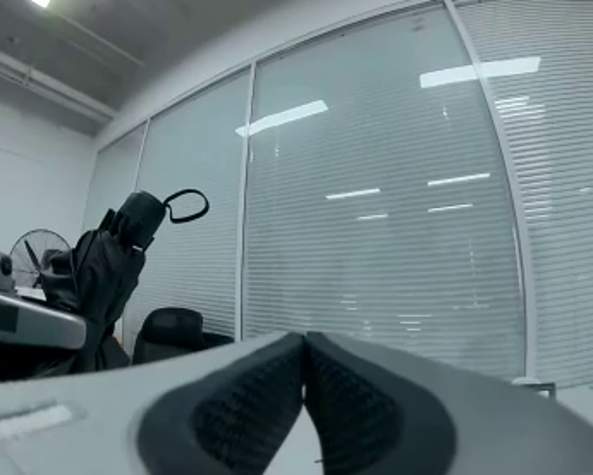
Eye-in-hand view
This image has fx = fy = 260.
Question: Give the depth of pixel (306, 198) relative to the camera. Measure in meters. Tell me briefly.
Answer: Looks like 1.075 m.

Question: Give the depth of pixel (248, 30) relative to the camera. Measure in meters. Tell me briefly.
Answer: Looks like 1.463 m.

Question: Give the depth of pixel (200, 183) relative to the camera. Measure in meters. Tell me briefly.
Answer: Looks like 1.411 m.

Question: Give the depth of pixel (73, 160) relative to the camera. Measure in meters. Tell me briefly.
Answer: Looks like 2.250 m.

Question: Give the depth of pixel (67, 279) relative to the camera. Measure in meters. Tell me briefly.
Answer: Looks like 0.187 m.

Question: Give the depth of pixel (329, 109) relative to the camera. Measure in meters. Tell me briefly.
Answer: Looks like 1.080 m.

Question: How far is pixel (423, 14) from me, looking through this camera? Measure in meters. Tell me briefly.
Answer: It's roughly 0.904 m from the lens.

